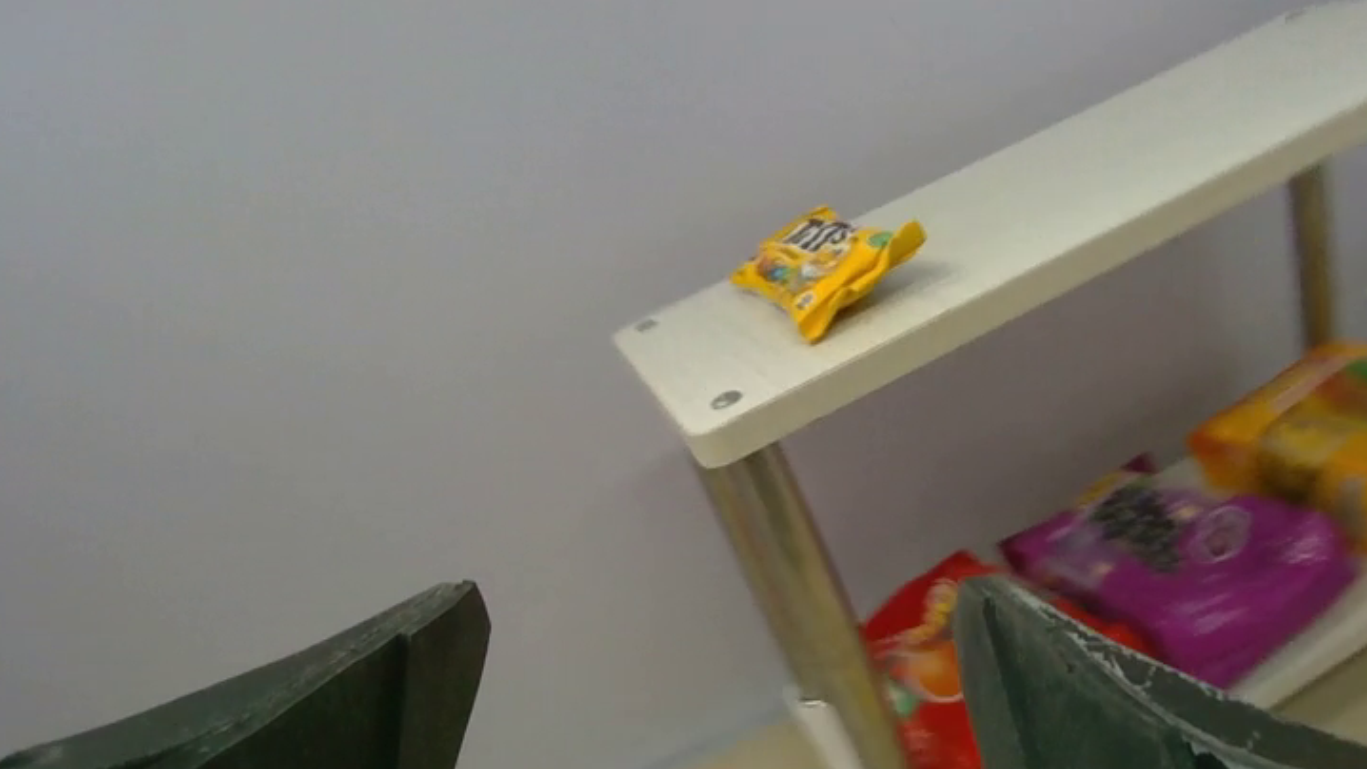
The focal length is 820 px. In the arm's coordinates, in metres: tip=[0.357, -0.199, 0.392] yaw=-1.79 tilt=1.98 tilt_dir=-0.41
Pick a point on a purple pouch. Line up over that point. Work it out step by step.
Purple pouch: at (1213, 570)
Going straight down, the gripper lands at: (781, 713)
Error right in the picture ≈ 0.183 m
Error up in the picture ≈ 0.275 m
Picture right, in the arm's axes = (cos(yaw), sin(yaw)) = (cos(-1.79), sin(-1.79)) = (-0.217, -0.976)
Picture up, in the arm's axes = (-sin(yaw), cos(yaw)) = (0.976, -0.217)
Move = error right · picture right + error up · picture up = 0.183 · (-0.217, -0.976) + 0.275 · (0.976, -0.217) = (0.229, -0.238) m
New position = tip + move = (0.357, -0.199) + (0.229, -0.238) = (0.586, -0.437) m
Distance to move = √(0.229² + (-0.238)²) = 0.330 m
Lined up to begin with (within 0.02 m)? 0.330 ≥ 0.02, so no
